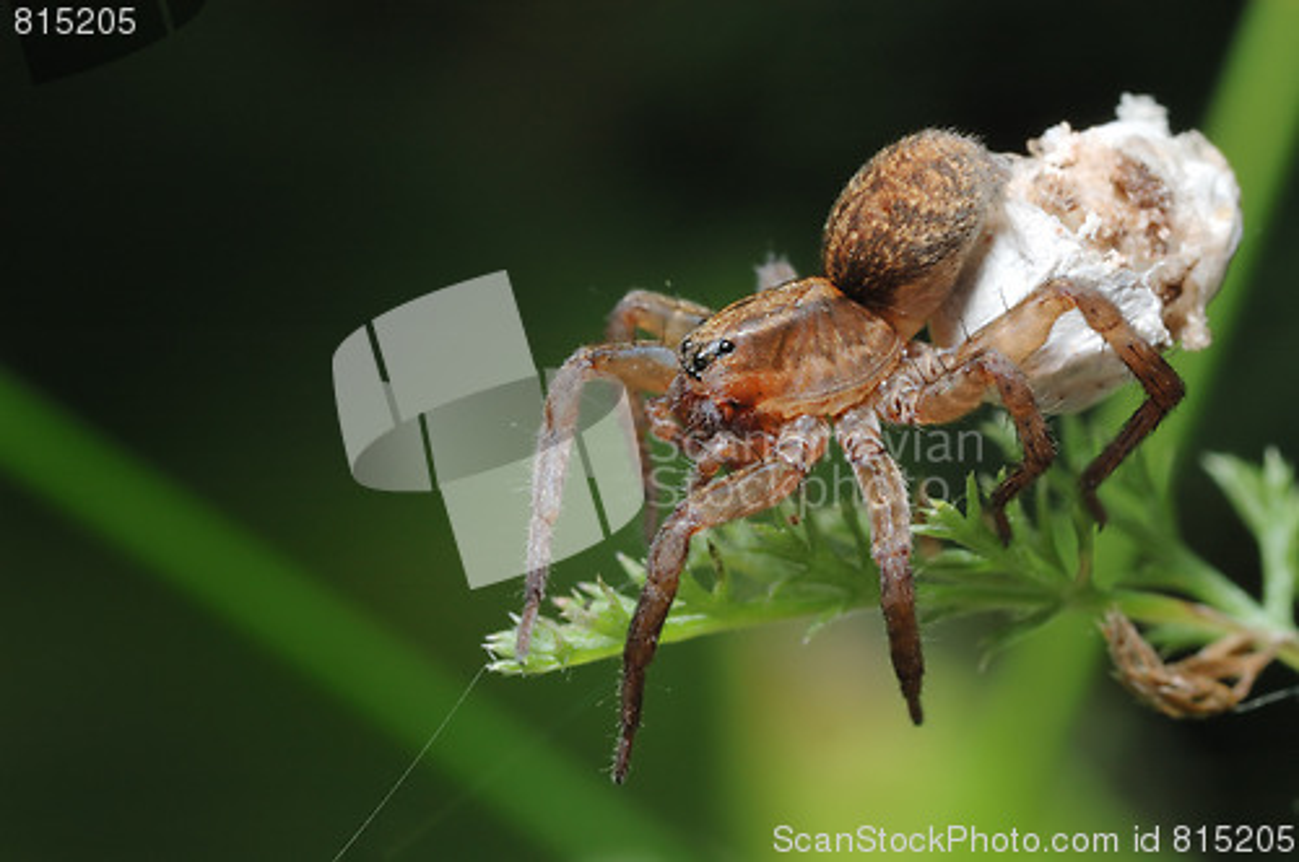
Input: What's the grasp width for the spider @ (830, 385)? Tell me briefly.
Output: My estimate is 1.4 cm.
